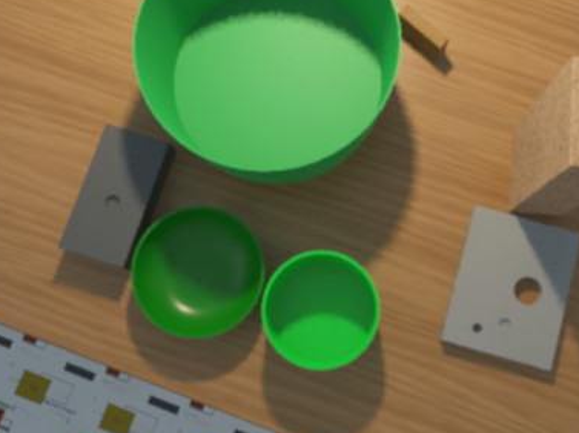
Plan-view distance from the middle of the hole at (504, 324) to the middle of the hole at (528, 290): 1.5 in
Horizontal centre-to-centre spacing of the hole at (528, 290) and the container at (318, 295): 7.7 in
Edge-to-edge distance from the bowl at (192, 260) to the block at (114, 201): 0.3 in
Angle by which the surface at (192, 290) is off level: 0°
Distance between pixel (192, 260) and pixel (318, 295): 5.0 in
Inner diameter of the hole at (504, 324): 0.4 in
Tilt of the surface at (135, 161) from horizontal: 0°
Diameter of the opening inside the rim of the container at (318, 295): 3.9 in
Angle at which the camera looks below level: 80°
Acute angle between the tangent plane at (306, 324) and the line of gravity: 90°
